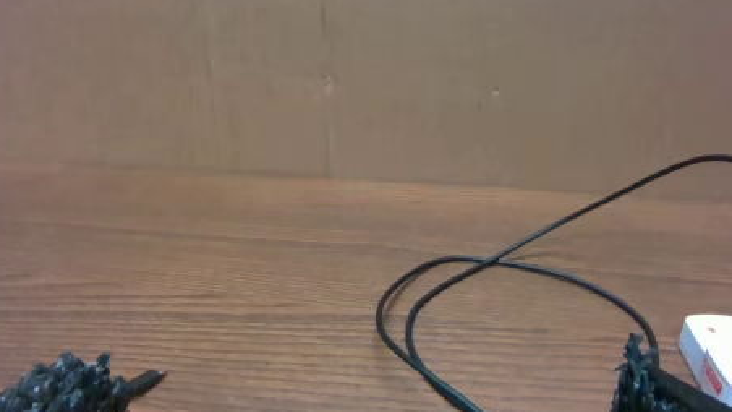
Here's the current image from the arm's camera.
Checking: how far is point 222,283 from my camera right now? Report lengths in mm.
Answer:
458 mm.
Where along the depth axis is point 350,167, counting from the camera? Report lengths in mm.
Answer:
653 mm.
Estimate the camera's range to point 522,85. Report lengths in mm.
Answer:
575 mm.
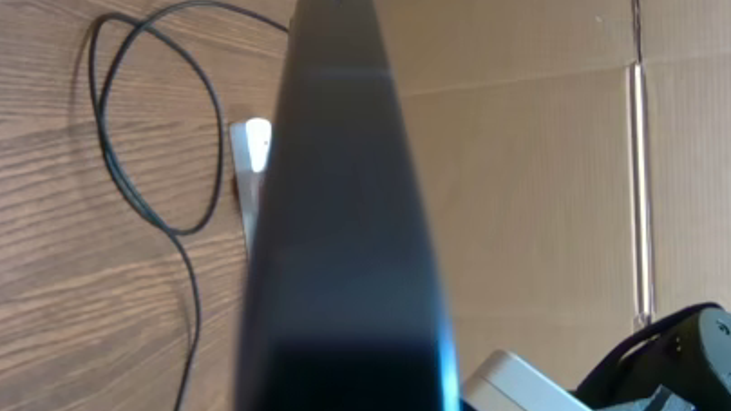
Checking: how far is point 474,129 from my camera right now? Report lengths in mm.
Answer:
974 mm.
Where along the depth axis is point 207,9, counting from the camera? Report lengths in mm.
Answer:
634 mm.
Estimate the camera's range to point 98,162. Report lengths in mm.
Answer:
471 mm.
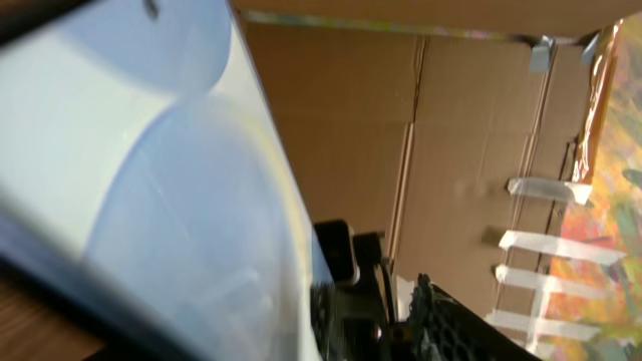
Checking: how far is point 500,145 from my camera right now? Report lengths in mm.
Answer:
838 mm.
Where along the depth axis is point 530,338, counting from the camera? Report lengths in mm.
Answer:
940 mm.
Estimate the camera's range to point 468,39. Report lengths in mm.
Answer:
796 mm.
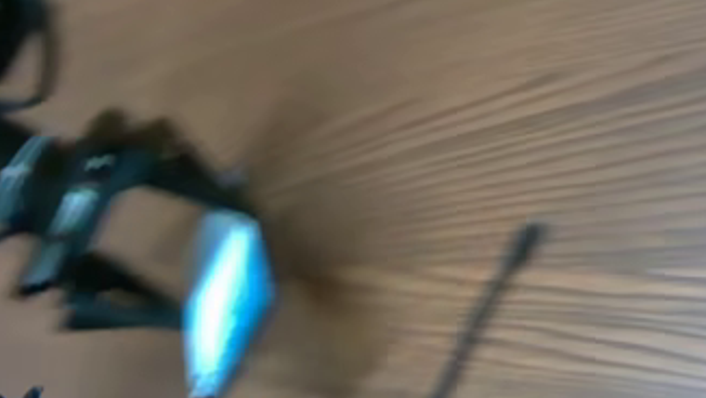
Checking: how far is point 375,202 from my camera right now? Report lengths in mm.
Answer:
464 mm.
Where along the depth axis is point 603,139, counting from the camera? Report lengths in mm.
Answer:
372 mm.
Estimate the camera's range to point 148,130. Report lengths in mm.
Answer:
372 mm.
